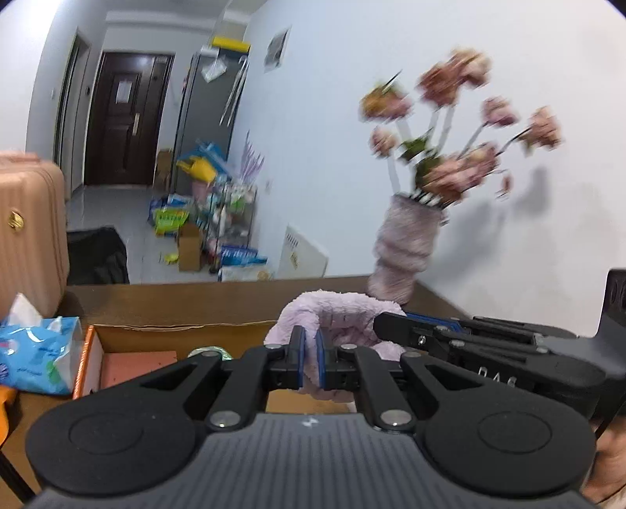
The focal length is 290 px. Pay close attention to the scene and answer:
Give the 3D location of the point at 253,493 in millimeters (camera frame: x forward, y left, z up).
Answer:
(37, 10, -39)

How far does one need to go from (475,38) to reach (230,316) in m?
0.983

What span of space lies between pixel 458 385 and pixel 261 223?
1.910m

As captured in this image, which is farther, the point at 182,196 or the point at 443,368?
the point at 182,196

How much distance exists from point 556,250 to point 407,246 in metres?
0.364

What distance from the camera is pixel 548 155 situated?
1.571 feet

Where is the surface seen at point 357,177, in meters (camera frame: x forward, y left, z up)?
(1.108, -0.177, 0.330)

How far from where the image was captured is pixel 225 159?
270.8cm

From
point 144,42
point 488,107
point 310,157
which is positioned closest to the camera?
point 488,107

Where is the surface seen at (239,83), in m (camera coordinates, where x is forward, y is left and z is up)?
(2.418, 0.709, 1.735)

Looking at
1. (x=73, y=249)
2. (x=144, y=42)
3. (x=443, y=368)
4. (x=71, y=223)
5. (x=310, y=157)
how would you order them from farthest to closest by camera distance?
(x=144, y=42) > (x=71, y=223) > (x=310, y=157) > (x=73, y=249) > (x=443, y=368)

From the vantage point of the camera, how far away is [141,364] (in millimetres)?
290

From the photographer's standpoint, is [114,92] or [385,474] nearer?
[385,474]

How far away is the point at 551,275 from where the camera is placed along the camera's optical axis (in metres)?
0.499

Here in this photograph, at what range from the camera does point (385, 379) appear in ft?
0.255

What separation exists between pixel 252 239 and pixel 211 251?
33.2 centimetres

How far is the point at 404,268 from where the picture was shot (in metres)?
0.614

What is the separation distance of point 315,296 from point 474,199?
26.92 inches

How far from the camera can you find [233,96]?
2472 mm

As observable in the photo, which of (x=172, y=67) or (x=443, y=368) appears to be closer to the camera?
(x=443, y=368)

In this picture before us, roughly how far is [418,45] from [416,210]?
0.696 meters

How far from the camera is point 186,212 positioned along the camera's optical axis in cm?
246.5

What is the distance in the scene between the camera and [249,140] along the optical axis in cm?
220.1
